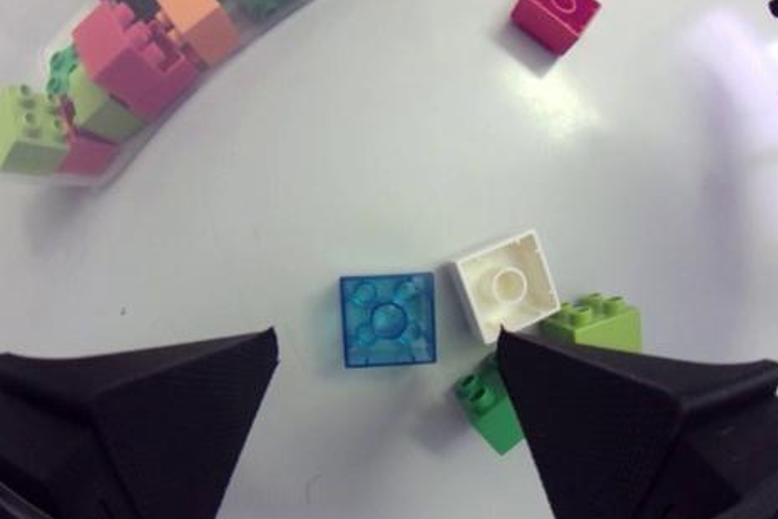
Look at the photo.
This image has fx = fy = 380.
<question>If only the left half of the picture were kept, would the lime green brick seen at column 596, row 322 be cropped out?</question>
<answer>yes</answer>
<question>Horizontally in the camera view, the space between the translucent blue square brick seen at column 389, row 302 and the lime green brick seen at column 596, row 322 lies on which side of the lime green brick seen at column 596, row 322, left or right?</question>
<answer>left</answer>
